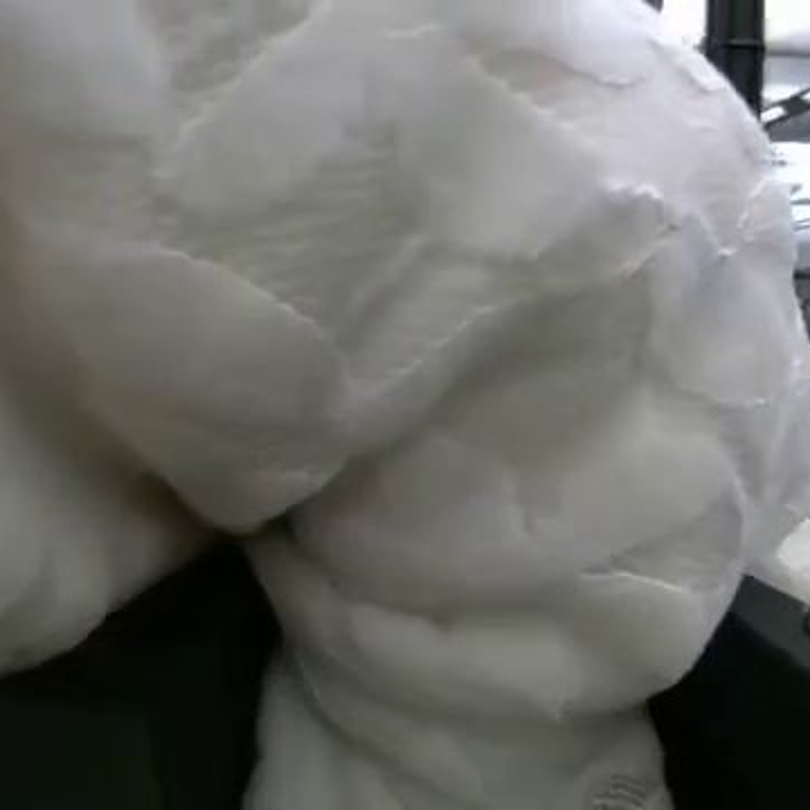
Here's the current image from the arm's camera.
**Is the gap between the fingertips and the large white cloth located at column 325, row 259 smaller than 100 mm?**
yes

